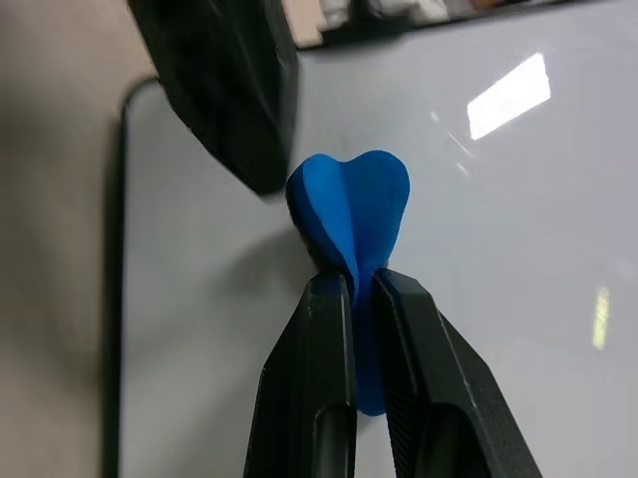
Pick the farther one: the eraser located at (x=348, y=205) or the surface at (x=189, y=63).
eraser located at (x=348, y=205)
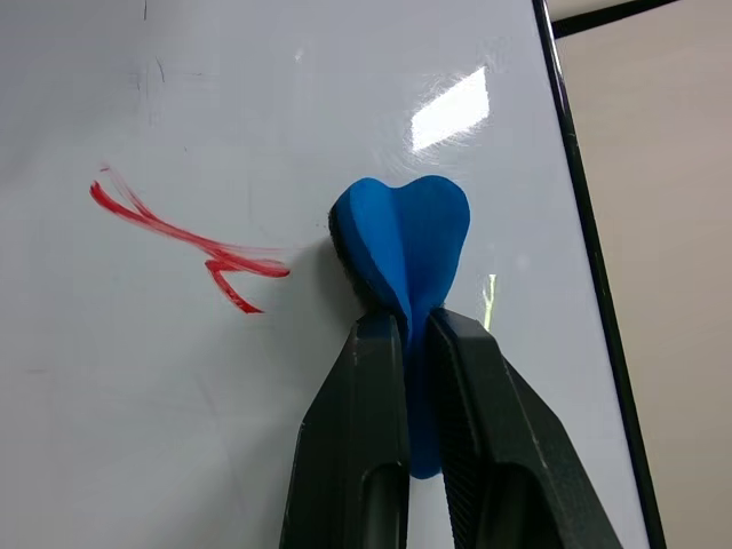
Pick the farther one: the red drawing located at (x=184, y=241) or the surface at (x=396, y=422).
red drawing located at (x=184, y=241)
